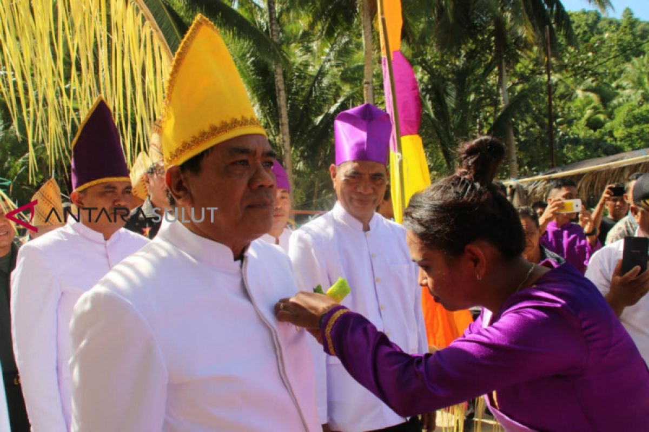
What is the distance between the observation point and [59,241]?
2.81 metres

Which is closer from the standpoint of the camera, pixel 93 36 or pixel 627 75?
pixel 93 36

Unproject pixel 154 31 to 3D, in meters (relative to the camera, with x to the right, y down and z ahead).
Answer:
(-0.79, -0.86, 2.62)

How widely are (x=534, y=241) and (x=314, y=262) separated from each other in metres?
1.98

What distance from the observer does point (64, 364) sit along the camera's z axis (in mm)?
2619

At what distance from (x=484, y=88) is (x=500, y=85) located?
4.23ft

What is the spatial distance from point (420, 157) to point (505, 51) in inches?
668

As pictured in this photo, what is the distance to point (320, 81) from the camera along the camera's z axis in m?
19.8

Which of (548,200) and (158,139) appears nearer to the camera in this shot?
(158,139)

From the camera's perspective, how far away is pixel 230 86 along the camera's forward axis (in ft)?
5.53

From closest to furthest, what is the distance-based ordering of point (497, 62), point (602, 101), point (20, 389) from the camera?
point (20, 389) → point (497, 62) → point (602, 101)

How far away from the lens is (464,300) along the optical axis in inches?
71.7

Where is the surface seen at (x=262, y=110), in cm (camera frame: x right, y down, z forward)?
(-211, -356, 1895)

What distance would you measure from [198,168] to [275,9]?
57.1ft

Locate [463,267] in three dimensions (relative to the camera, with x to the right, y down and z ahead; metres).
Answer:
(0.44, 0.16, 1.77)

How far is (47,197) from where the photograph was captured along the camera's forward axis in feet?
14.5

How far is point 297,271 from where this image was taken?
2791mm

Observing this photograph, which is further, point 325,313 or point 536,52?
point 536,52

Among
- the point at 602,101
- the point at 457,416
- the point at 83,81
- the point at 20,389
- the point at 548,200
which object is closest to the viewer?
the point at 83,81

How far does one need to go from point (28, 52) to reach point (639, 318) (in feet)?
10.8

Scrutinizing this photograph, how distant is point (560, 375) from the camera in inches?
62.1

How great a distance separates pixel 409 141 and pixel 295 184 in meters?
18.9

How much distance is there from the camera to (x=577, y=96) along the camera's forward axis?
1150 inches
